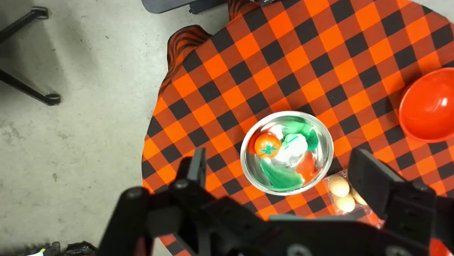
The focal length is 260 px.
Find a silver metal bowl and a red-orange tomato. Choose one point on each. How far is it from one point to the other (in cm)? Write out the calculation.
Silver metal bowl: at (271, 123), depth ≈ 59.7 cm
Red-orange tomato: at (306, 170), depth ≈ 61.4 cm
Offset across the image ≈ 13.8 cm
Depth offset = 61.4 − 59.7 = 1.7 cm
Distance = √(offset across the image² + depth offset²) = √(13.8² + 1.7²) = 13.9 cm
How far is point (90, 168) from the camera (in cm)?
153.3
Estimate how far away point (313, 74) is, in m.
0.591
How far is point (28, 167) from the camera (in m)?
1.529
